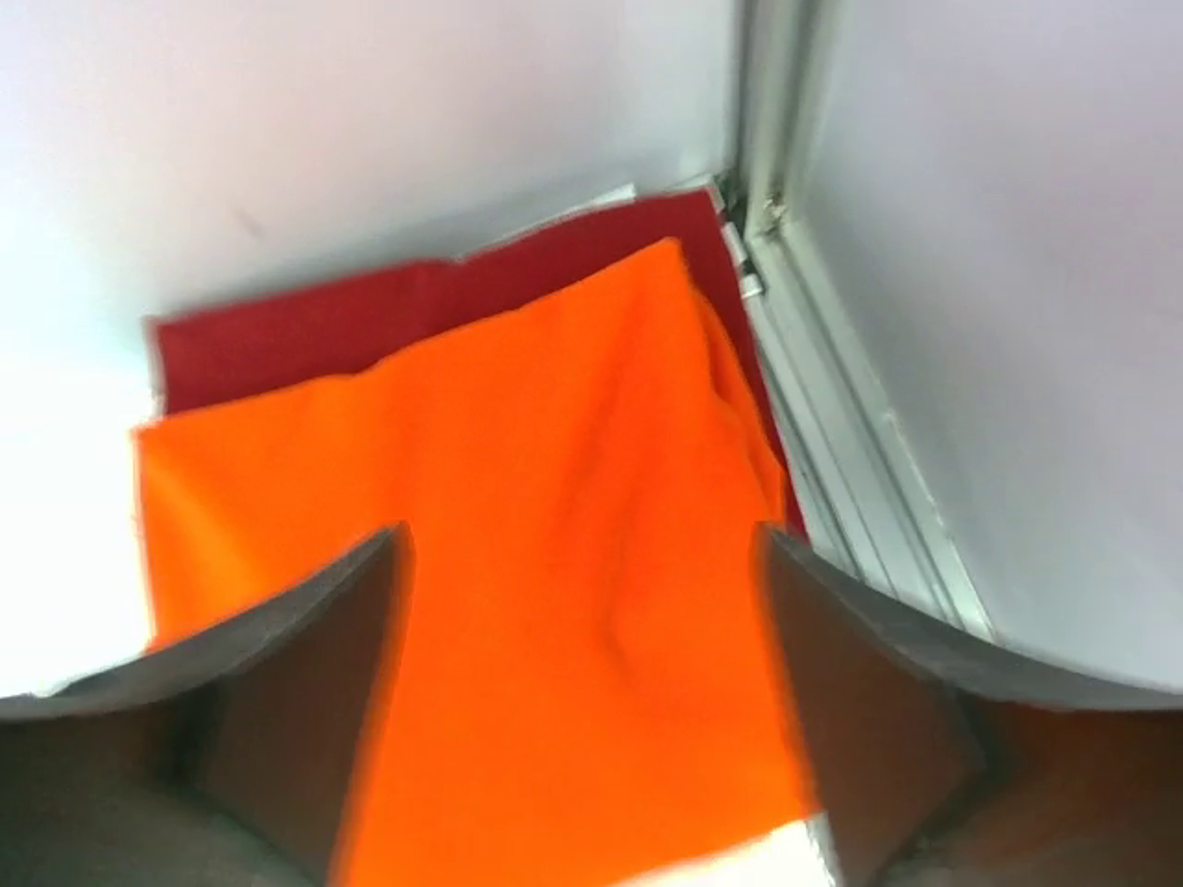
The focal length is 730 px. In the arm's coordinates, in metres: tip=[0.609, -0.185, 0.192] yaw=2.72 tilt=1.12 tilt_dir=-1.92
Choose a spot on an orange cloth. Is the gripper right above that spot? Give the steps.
Orange cloth: at (581, 725)
Spot straight below the gripper: (620, 575)
Offset right in the image ≈ -0.014 m
Offset up in the image ≈ -0.046 m
Image right, in the arm's axes = (cos(yaw), sin(yaw)) = (cos(2.72), sin(2.72)) = (-0.912, 0.409)
Image up, in the arm's axes = (-sin(yaw), cos(yaw)) = (-0.409, -0.912)
Move = offset right · image right + offset up · image up = -0.014 · (-0.912, 0.409) + (-0.046) · (-0.409, -0.912) = (0.032, 0.036) m
Goal = tip + move = (0.609, -0.185) + (0.032, 0.036) = (0.641, -0.149) m
Length of the move = √(0.032² + 0.036²) = 0.048 m
Lined up (within 0.02 m)? 0.048 ≥ 0.02, so no
